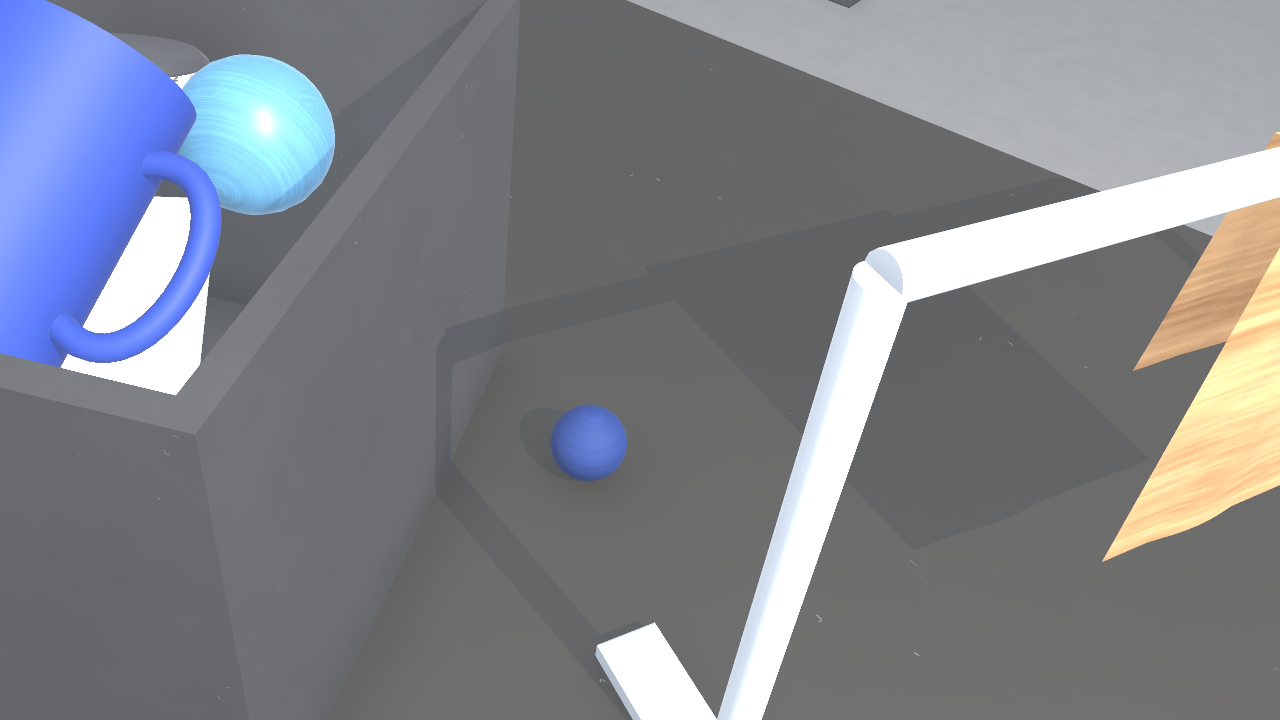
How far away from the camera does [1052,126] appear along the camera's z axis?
104.05 inches

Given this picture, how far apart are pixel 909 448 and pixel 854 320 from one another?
14.40 inches

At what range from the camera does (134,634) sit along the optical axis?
1.199ft

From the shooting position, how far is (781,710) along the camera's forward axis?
509 millimetres

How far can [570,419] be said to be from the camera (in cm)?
58.0

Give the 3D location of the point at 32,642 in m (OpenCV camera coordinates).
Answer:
(-0.204, 0.095, 0.382)

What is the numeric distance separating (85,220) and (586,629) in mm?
279

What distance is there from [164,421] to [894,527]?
0.40m

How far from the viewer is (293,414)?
362 mm

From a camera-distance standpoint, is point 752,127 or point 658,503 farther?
point 752,127

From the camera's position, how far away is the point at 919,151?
91.0 cm

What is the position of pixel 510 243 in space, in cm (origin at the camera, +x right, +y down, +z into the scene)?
(-8.5, -7.7, 75.0)

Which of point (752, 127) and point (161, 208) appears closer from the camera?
point (161, 208)

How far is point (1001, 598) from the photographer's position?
1.880 feet

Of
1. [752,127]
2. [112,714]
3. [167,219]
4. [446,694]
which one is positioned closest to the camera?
[112,714]

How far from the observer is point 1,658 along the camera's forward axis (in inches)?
15.50

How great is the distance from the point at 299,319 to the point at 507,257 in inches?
15.48

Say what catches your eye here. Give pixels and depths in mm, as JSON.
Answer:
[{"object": "mug", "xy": [87, 183], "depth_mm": 373}]
